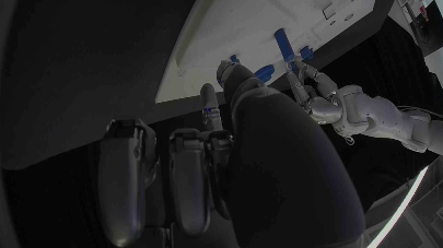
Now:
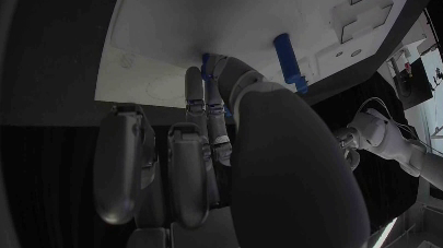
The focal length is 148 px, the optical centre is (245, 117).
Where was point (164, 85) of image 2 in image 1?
[204, 79]
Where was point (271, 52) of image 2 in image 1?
[275, 41]
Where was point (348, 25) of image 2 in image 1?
[326, 8]
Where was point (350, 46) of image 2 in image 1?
[339, 15]
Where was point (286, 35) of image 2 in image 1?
[281, 29]
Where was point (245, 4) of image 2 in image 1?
[252, 25]
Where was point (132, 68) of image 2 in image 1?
[185, 74]
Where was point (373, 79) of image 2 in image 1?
[387, 28]
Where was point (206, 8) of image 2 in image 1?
[231, 34]
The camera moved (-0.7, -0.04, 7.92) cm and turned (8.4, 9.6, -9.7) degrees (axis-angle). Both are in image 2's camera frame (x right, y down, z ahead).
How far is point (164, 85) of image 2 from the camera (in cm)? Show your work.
Match in image 1: (204, 79)
Lens distortion: too large to triangulate
Depth ≈ 16.4 cm
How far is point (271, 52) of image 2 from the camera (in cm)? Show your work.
Match in image 1: (275, 41)
Lens distortion: too large to triangulate
Depth ≈ 15.1 cm
